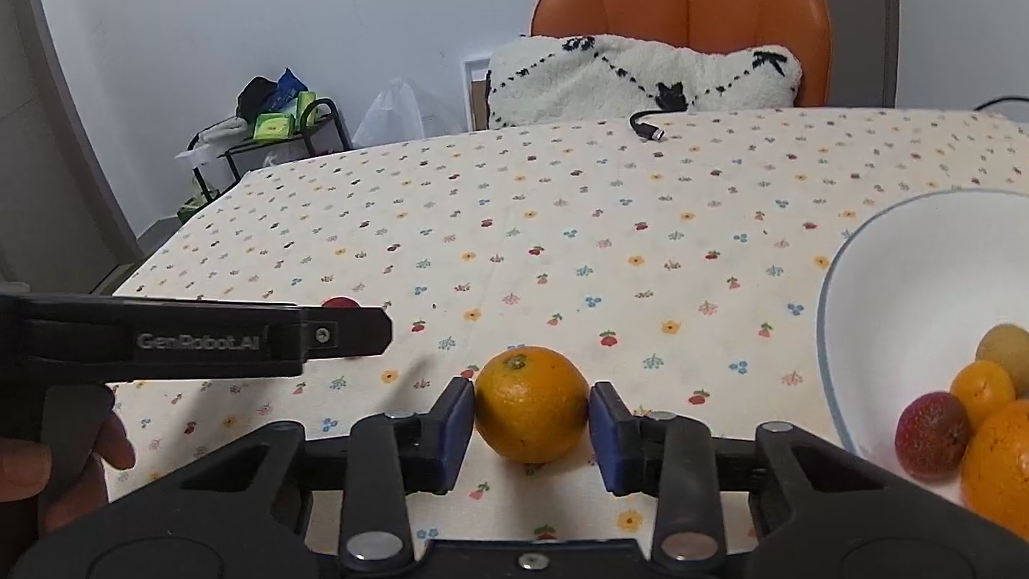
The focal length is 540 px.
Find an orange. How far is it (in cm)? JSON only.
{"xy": [531, 404], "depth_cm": 14.2}
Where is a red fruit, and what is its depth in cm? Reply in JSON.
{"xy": [931, 434], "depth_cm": 11.8}
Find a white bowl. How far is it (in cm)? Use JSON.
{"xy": [879, 278], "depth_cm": 17.3}
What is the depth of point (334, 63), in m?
1.72
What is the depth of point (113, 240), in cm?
210.7
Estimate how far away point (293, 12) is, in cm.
161.8
